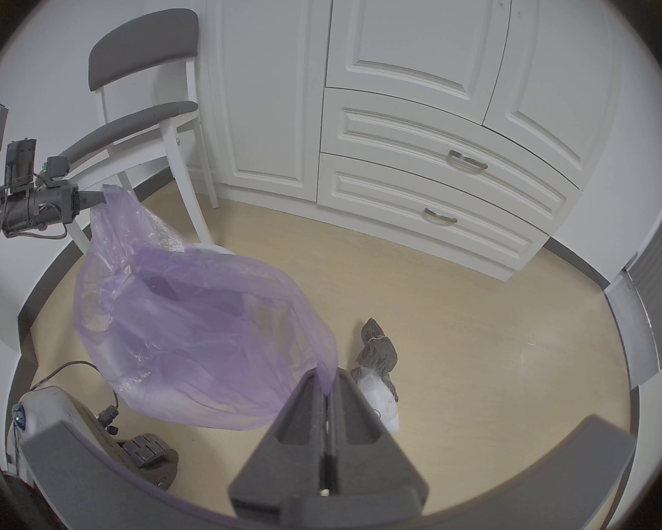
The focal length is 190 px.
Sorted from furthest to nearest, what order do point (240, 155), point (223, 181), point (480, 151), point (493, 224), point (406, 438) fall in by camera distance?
point (223, 181) > point (240, 155) > point (493, 224) > point (480, 151) > point (406, 438)

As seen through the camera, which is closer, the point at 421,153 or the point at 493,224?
the point at 421,153

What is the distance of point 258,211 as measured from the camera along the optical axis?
0.740 metres

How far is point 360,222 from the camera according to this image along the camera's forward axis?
67.1 cm

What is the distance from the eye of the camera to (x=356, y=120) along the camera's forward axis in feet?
1.417

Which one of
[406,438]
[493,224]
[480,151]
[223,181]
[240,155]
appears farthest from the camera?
[223,181]

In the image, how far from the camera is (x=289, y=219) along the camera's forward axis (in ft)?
2.373

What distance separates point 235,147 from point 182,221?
1.239ft

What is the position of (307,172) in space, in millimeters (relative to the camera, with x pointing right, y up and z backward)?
(-74, 299, -585)

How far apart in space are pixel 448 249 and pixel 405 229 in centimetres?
17.4

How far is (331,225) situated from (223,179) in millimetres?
491

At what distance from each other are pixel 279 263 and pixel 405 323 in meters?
0.395

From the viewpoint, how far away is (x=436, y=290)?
0.560 metres

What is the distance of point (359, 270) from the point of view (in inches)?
23.06

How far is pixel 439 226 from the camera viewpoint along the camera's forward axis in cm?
56.8

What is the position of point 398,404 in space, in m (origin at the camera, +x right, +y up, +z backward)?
(0.147, -0.295, -0.341)

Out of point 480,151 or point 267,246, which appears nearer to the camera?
point 480,151

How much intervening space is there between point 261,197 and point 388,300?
0.611 metres

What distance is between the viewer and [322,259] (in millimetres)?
600

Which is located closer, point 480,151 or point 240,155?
point 480,151

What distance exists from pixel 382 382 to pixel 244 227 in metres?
0.650

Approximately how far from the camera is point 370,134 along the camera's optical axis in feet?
1.471

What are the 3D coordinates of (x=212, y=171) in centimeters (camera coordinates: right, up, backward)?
(-49.1, 39.7, -67.6)
